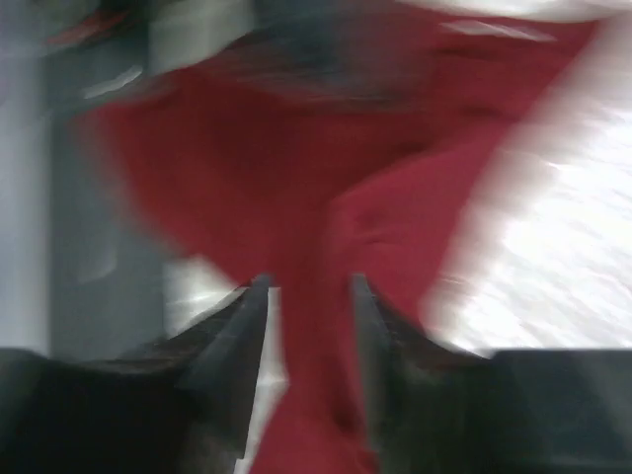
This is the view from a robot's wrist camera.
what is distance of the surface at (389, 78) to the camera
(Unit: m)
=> about 0.360 m
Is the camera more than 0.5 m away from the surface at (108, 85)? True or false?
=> false
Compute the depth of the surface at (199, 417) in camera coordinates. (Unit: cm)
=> about 6.8 cm
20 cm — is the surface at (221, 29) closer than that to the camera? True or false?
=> false
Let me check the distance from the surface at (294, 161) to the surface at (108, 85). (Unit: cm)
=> about 18.2 cm
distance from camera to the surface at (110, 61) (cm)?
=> about 34.7 cm
